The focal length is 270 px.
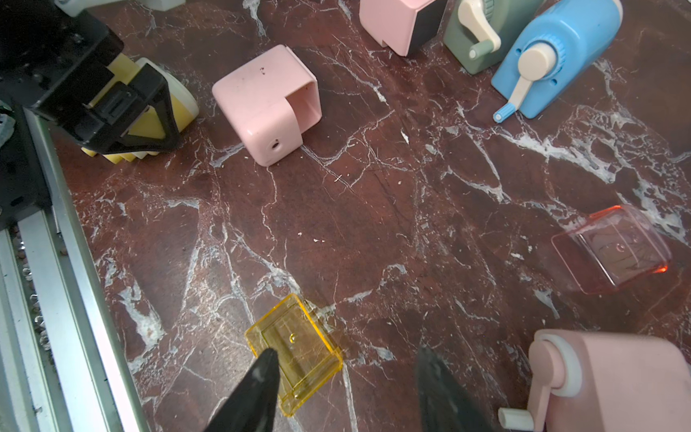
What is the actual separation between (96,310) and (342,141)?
9.83 inches

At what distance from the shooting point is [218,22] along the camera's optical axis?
0.316 meters

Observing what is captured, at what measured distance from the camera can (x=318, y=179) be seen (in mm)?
260

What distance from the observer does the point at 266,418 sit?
85 mm

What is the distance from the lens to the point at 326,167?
264mm

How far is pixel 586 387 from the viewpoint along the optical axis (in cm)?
17.0

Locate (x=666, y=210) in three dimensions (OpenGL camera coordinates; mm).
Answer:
(298, 5, -252)

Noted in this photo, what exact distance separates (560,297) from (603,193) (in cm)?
10.9

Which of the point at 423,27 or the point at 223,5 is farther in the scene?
the point at 223,5

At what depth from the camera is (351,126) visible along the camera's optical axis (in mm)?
277

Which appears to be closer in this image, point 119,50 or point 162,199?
point 119,50

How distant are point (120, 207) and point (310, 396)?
228 millimetres

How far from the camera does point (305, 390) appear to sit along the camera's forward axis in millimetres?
209

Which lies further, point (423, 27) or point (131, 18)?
point (131, 18)

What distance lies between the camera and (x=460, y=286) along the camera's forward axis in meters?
0.233

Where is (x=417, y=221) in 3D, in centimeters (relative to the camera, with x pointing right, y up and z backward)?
(6.6, -0.4, -24.9)

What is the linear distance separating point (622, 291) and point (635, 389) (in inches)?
3.94

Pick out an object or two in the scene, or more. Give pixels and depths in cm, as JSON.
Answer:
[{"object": "yellow tray", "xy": [295, 352], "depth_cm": 21.8}]
